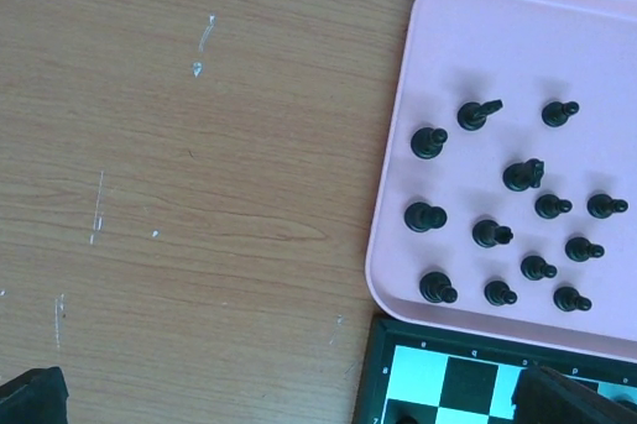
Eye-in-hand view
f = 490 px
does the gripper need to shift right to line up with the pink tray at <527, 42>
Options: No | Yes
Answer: Yes
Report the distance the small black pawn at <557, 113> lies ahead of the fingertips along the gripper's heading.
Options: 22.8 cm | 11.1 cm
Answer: 22.8 cm
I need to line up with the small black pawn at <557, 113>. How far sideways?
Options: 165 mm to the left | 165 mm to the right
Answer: 165 mm to the right
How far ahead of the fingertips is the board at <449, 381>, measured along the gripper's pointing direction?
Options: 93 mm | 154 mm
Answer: 154 mm
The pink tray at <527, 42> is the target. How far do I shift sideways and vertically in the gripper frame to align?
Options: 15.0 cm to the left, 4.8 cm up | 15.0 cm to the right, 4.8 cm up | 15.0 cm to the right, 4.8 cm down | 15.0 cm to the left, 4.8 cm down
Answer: 15.0 cm to the right, 4.8 cm up
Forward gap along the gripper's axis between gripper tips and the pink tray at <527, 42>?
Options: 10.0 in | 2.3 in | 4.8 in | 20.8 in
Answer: 10.0 in
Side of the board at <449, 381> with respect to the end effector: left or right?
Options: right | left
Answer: right
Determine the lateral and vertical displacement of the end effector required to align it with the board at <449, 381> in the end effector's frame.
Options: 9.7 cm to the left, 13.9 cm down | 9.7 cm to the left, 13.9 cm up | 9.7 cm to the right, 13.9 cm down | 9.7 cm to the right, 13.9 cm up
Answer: 9.7 cm to the right, 13.9 cm down
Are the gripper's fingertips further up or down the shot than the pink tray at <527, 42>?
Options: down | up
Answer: down
